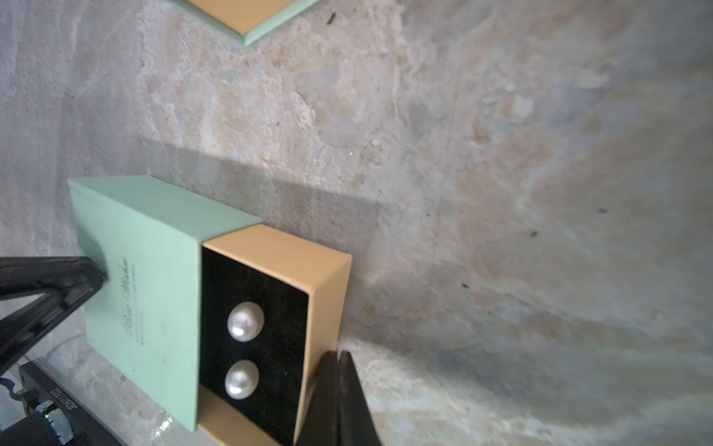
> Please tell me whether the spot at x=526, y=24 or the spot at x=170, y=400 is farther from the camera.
spot at x=170, y=400
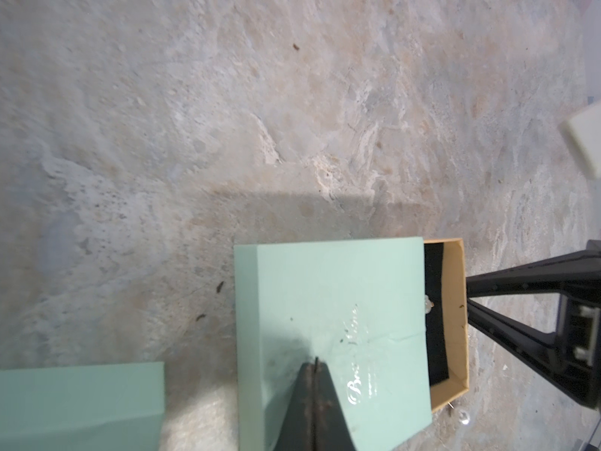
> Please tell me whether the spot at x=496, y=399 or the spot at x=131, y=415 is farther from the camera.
spot at x=496, y=399
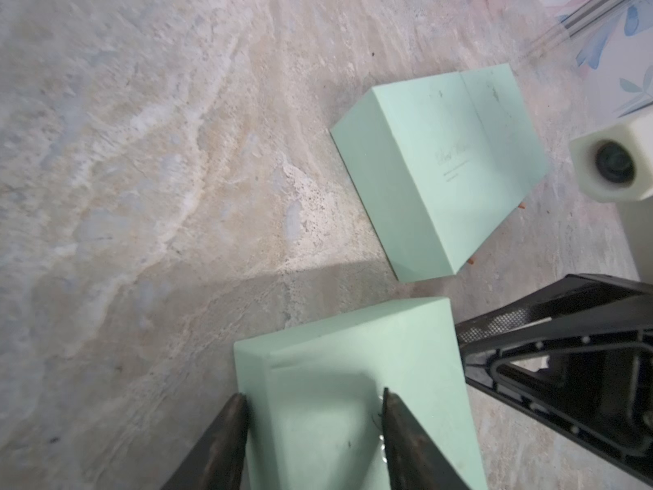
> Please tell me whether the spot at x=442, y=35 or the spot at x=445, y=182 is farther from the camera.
spot at x=442, y=35
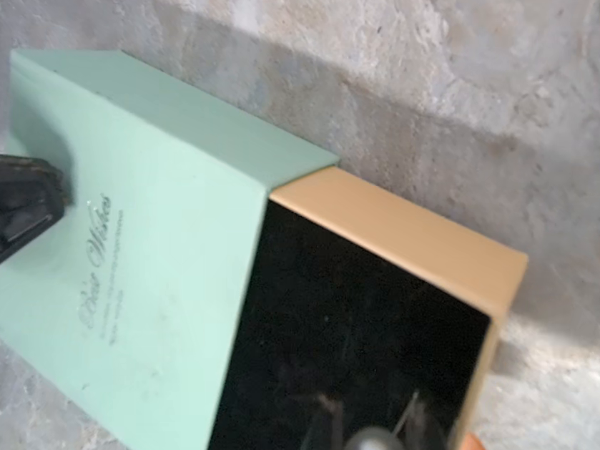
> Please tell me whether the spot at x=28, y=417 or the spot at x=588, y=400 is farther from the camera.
spot at x=28, y=417
